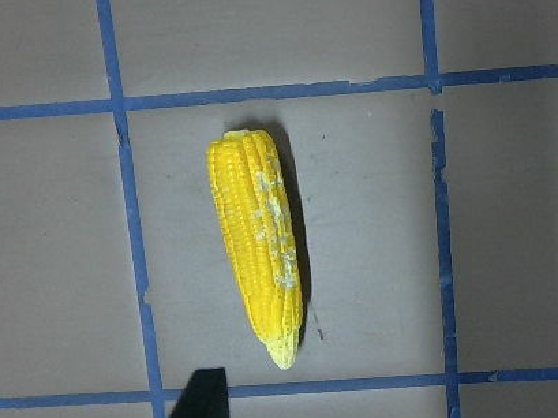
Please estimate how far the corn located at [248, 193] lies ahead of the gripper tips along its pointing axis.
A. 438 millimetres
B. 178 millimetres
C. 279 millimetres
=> C
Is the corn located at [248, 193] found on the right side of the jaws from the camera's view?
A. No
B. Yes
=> A
